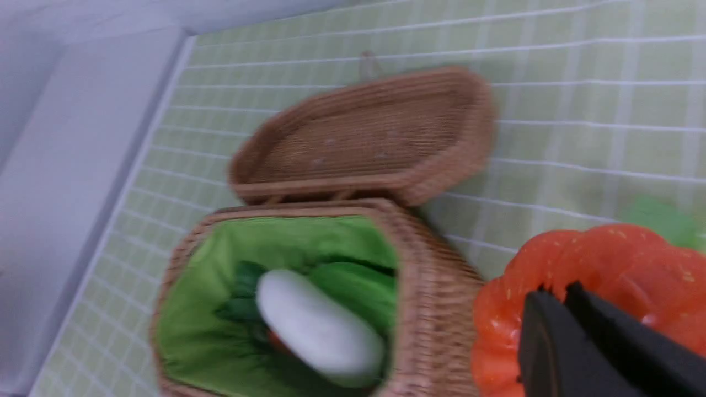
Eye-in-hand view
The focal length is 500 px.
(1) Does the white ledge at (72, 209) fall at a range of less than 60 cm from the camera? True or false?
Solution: False.
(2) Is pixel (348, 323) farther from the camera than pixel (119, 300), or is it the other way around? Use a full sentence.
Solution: Seen from the camera, of pixel (348, 323) and pixel (119, 300) the further one is pixel (119, 300).
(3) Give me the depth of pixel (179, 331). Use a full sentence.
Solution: Along the camera's viewing axis, pixel (179, 331) is 46.3 cm out.
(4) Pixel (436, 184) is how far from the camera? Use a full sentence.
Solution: Relative to the camera, pixel (436, 184) sits at a depth of 39.7 cm.
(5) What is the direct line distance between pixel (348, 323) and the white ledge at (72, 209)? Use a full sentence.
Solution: The estimated distance from the white ledge at (72, 209) to pixel (348, 323) is 73.7 cm.
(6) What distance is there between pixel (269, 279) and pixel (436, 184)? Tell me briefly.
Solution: Straight-line distance, pixel (269, 279) to pixel (436, 184): 16.5 cm.
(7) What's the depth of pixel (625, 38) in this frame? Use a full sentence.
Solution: As far as I can tell, pixel (625, 38) is 41.2 cm from the camera.
